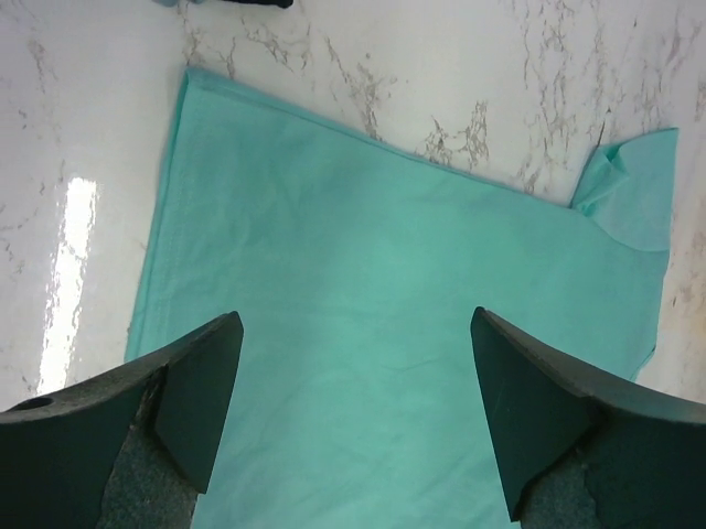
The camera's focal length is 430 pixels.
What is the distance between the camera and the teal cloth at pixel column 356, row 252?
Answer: 33.8 cm
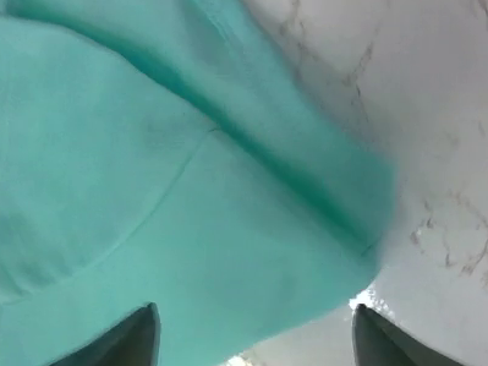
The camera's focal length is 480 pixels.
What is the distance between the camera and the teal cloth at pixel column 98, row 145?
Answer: 23.9 cm
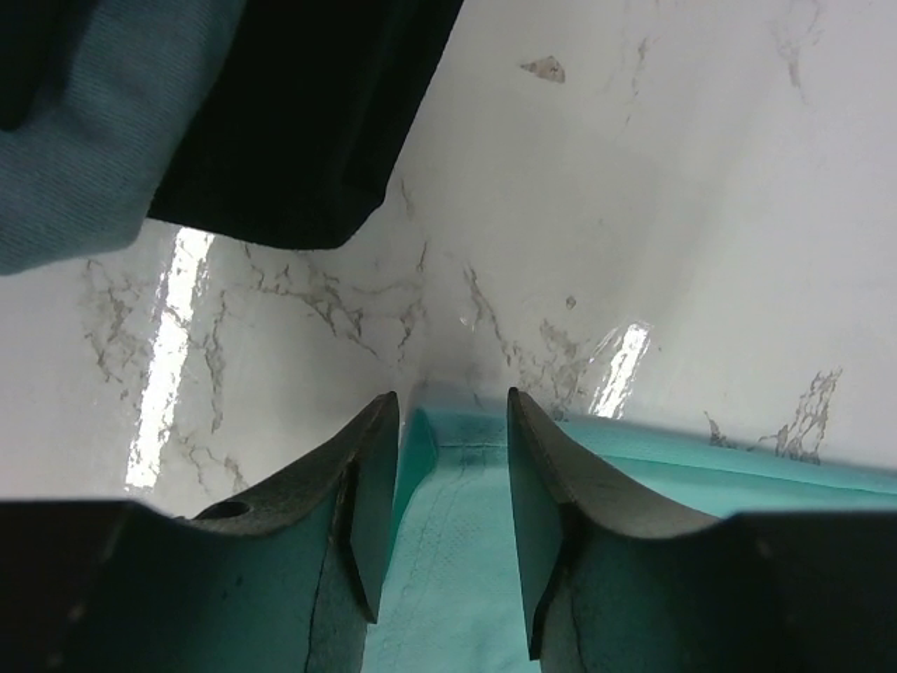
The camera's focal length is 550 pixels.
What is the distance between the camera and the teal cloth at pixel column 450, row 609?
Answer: 17.9 cm
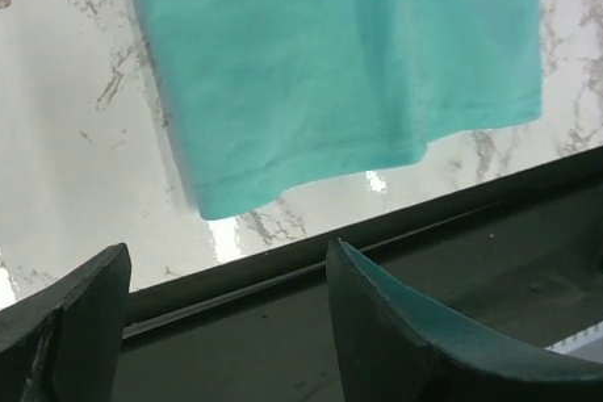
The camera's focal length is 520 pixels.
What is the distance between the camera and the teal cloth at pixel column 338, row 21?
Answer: 24.9 cm
